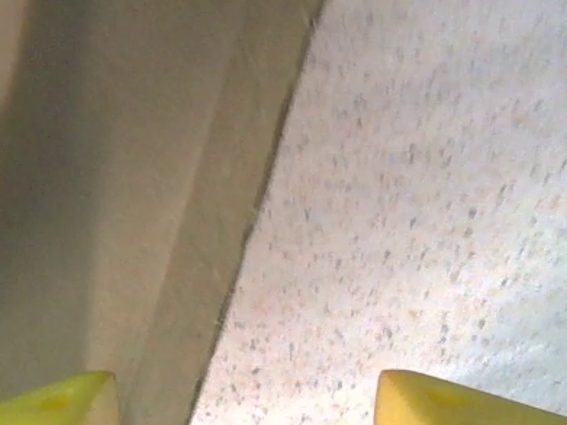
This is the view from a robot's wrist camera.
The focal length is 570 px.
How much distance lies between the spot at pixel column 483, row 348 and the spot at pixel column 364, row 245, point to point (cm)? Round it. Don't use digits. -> Eight centimetres
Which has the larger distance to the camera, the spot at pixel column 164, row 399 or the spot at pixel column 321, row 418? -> The spot at pixel column 321, row 418
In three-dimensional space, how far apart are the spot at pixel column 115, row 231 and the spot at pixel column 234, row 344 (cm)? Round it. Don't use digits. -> Fifteen centimetres
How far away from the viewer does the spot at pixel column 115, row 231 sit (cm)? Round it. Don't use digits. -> Twenty-one centimetres
